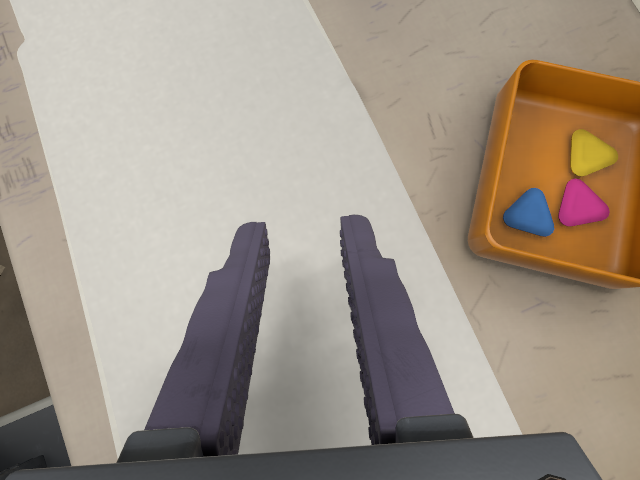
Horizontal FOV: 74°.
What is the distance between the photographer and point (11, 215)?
0.31 metres

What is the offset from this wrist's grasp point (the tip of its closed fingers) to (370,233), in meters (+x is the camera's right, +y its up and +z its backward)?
(0.024, 0.001, 0.020)

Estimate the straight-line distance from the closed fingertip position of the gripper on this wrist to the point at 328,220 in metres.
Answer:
0.13

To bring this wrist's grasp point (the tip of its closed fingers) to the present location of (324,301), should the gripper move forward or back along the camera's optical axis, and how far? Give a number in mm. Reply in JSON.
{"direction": "forward", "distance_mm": 123}

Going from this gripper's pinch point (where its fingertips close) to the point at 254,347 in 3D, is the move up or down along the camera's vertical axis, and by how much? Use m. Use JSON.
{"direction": "down", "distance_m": 0.031}

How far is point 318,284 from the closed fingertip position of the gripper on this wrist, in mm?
129

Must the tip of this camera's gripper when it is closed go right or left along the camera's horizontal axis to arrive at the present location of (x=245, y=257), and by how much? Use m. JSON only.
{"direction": "left", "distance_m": 0.018}

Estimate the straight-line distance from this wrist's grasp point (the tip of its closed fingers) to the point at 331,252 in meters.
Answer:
0.13

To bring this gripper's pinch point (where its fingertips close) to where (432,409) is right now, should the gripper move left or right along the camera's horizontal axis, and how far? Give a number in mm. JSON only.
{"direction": "right", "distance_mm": 27}

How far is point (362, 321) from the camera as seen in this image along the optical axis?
10.3 cm

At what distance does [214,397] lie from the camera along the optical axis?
84 millimetres

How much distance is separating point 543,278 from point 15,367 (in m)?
1.26

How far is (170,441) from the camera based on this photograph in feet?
0.23

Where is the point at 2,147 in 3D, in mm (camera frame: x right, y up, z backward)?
(-240, 70, -318)

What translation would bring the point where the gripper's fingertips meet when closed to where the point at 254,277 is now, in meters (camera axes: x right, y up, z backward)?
(-0.014, -0.012, 0.039)

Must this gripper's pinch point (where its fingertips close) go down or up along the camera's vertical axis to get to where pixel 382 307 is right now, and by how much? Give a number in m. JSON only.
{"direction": "down", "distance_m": 0.018}

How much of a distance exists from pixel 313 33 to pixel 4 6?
25.0 cm

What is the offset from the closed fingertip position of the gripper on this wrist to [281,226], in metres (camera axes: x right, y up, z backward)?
(-0.021, 0.009, -0.132)

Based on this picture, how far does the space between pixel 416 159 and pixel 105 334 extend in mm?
252

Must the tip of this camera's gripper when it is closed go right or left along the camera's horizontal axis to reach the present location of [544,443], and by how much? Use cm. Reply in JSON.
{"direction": "right", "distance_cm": 3.7}
